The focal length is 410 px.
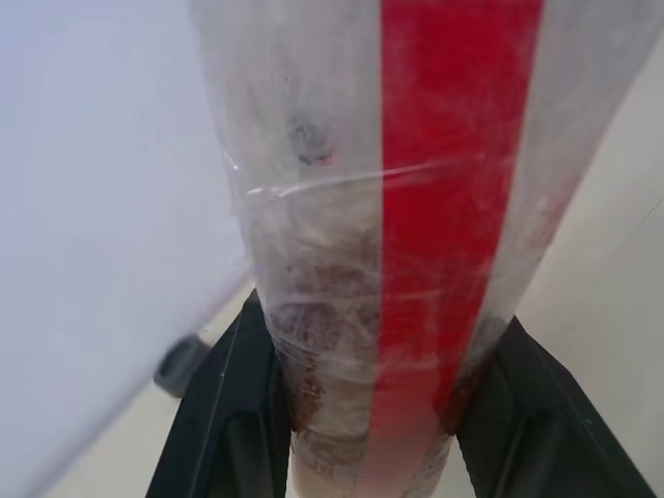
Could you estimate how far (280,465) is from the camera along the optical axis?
0.214 ft

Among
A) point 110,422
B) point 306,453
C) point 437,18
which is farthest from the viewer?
point 110,422

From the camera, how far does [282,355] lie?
64 millimetres

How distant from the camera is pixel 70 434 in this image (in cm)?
46.6

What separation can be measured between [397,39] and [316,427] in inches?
2.42

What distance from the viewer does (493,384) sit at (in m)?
0.063

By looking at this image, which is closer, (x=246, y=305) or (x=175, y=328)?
(x=246, y=305)

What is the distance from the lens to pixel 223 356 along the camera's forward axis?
2.51 inches

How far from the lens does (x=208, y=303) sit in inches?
20.42

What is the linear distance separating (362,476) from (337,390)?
0.024m

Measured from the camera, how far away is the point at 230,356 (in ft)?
0.207

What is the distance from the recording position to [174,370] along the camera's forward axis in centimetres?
40.1

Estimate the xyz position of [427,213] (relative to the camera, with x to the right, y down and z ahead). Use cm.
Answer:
(1.5, -0.6, 6.2)

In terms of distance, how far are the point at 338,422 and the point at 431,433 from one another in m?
0.017

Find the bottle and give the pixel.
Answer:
[394,209]

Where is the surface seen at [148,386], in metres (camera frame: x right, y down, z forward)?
(-0.210, 0.156, 0.467)

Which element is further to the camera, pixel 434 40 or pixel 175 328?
pixel 175 328

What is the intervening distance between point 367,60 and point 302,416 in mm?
58
